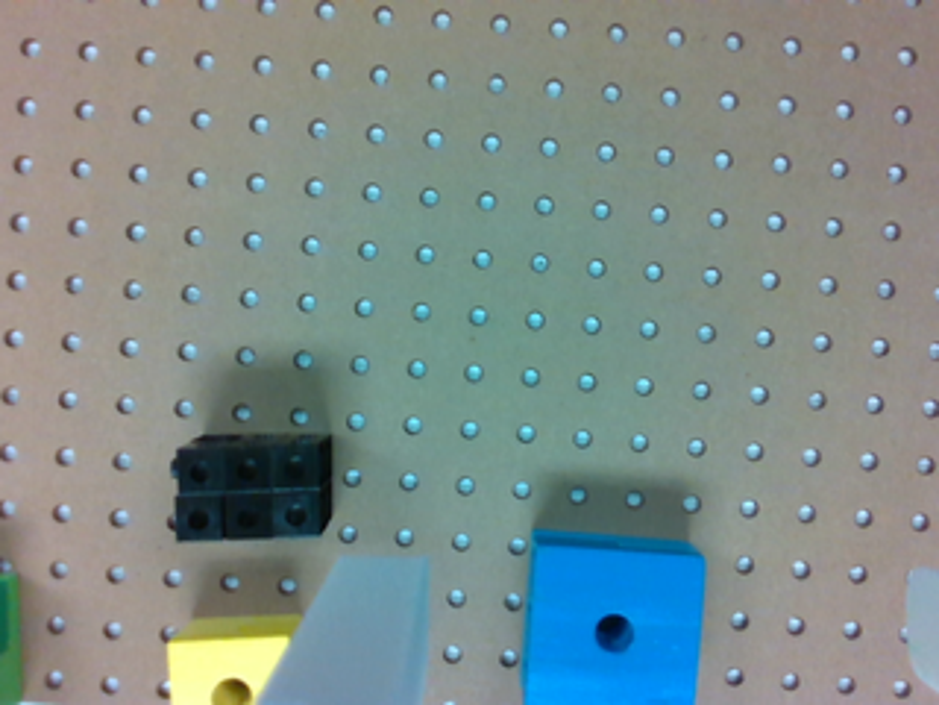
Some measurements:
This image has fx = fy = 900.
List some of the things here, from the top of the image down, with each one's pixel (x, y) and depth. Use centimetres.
black block: [297, 462]; 36.4 cm
black block: [247, 462]; 36.7 cm
black block: [201, 465]; 36.6 cm
black block: [294, 512]; 36.6 cm
black block: [198, 515]; 36.7 cm
black block: [247, 515]; 36.5 cm
green block: [10, 591]; 39.8 cm
blue block: [611, 621]; 39.4 cm
yellow block: [212, 659]; 37.5 cm

